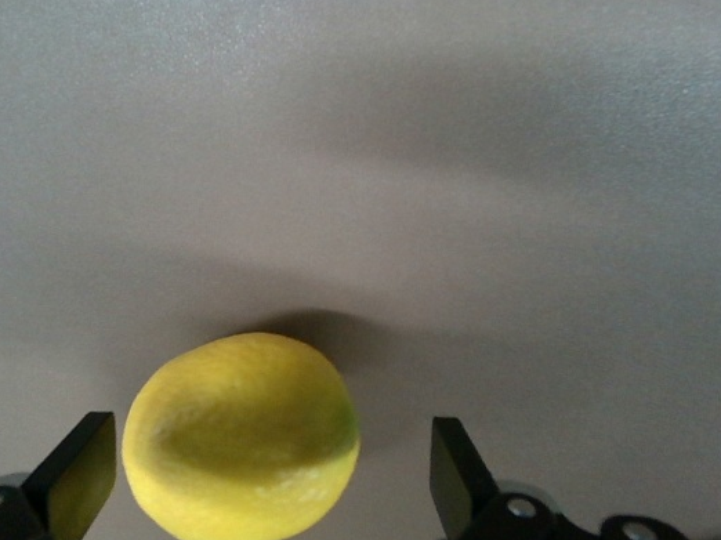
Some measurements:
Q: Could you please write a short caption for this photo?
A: A yellow lemon rests on a plain grey surface between two black gripper jaws.
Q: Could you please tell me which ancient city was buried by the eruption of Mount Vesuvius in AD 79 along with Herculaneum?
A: Pompeii
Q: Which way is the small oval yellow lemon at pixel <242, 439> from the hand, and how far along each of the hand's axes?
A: Left by 0.8 cm; up by 1.0 cm; back by 1.8 cm
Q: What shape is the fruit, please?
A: Rounded oval
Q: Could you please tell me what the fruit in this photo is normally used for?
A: Flavouring food and drinks
